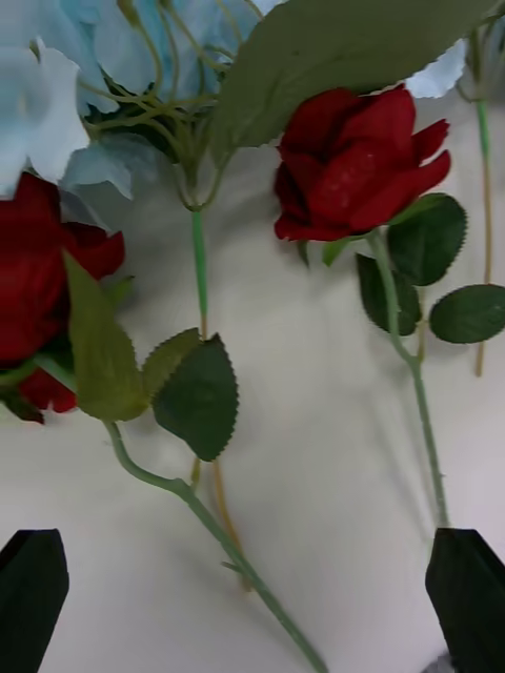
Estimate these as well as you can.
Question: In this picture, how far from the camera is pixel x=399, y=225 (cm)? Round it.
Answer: ~25 cm.

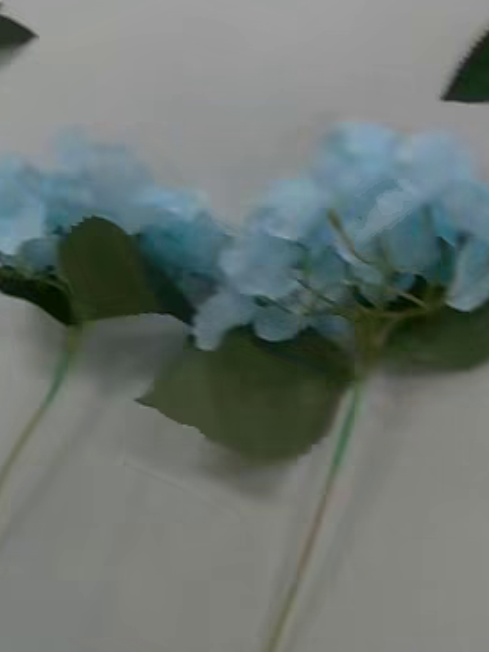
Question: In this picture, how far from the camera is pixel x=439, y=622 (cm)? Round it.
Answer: ~31 cm.

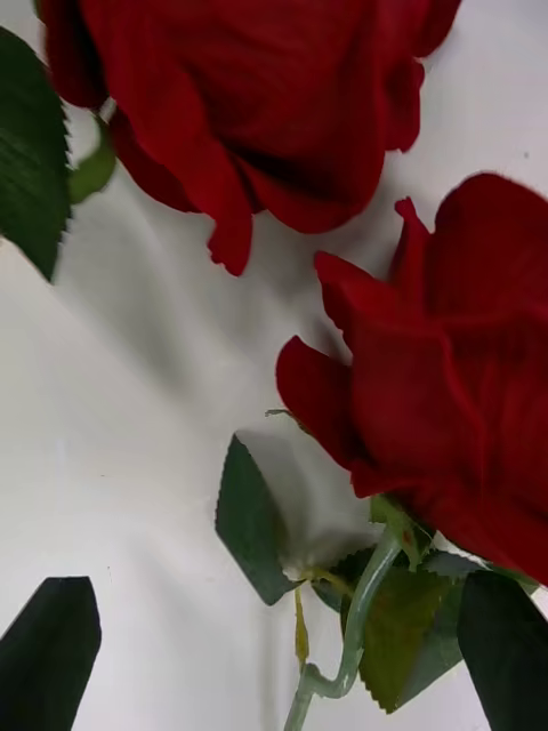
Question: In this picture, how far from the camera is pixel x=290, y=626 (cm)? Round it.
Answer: ~16 cm.

